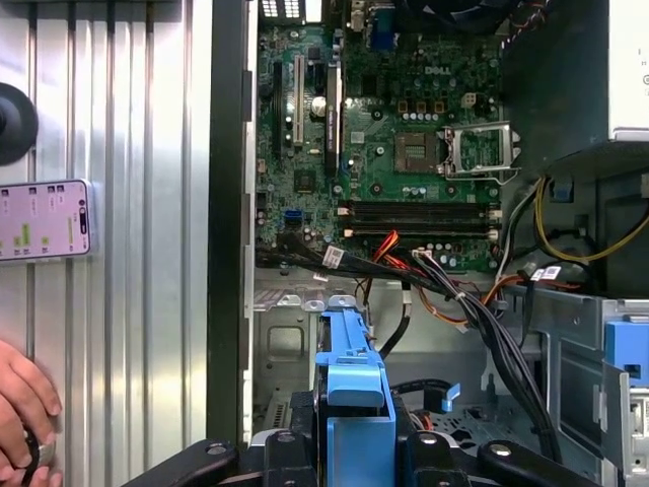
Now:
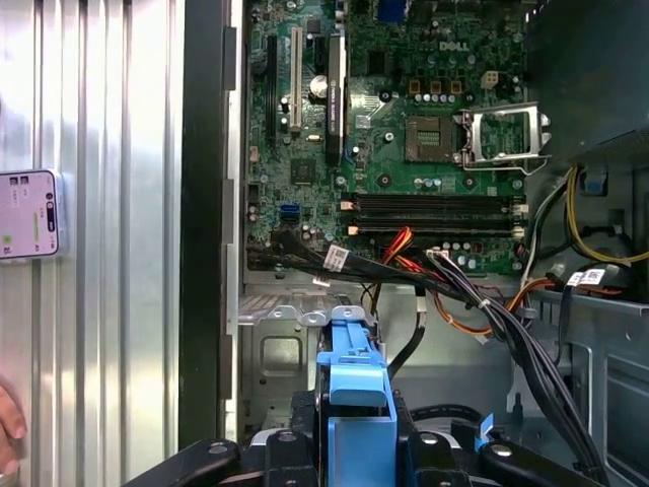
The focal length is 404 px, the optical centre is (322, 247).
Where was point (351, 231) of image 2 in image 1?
[347, 234]
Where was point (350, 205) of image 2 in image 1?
[346, 211]
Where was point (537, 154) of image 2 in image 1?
[509, 167]
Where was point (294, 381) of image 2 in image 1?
[297, 366]
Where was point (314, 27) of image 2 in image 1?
[315, 54]
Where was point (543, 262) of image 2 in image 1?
[516, 261]
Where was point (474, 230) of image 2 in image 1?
[453, 233]
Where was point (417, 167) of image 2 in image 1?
[405, 177]
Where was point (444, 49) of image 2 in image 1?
[429, 73]
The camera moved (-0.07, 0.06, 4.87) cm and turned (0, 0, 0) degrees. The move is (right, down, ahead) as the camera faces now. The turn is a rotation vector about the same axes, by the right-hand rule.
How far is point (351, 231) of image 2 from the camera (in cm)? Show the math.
Match in image 1: (347, 234)
Lens distortion: small
Corrected for the turn = (347, 234) rotated by (0, 0, 0) degrees = (347, 234)
Shift in x = 347 − 351 = -4 px, too small to triangulate
Depth by eye ≈ 33.0 cm
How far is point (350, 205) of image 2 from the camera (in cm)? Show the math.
Match in image 1: (346, 211)
Lens distortion: small
Corrected for the turn = (346, 211) rotated by (0, 0, 0) degrees = (346, 211)
Shift in y = 211 − 205 = 6 px, too small to triangulate
Depth by eye ≈ 33.4 cm
